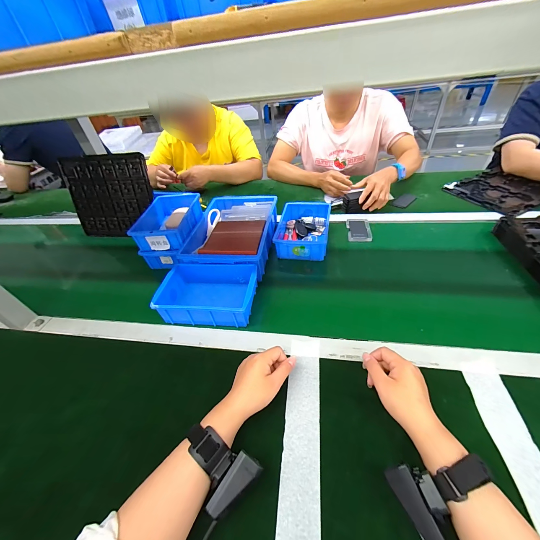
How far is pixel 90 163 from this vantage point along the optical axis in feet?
2.44

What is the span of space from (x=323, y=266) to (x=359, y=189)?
32.3 cm

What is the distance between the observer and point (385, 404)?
327mm

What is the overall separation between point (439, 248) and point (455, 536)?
533 millimetres

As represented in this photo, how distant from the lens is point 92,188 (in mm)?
764

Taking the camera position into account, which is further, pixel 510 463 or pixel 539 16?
pixel 539 16

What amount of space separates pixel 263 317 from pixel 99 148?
72.3 cm

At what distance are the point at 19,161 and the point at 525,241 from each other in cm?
179.4

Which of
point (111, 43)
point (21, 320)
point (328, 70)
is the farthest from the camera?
point (328, 70)

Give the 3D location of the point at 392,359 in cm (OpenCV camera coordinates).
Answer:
(17.8, 13.0, 35.5)

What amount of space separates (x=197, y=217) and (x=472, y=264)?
70.2cm

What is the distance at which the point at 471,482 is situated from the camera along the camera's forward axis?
253 millimetres

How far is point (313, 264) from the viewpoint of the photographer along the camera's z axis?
0.61 meters

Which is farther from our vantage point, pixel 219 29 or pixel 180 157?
pixel 180 157

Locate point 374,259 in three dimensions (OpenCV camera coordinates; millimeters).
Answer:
(269, -27, 630)

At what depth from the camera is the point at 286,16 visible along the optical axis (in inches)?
7.35

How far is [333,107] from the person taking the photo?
925 mm

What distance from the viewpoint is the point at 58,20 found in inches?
12.63

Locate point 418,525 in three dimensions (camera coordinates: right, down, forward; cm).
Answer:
(15.5, 26.6, 25.4)

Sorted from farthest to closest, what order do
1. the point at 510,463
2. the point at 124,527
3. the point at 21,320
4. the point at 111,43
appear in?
the point at 21,320
the point at 510,463
the point at 124,527
the point at 111,43

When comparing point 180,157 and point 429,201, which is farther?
point 180,157

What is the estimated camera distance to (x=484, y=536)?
0.23 meters

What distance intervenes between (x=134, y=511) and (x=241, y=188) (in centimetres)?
98.2
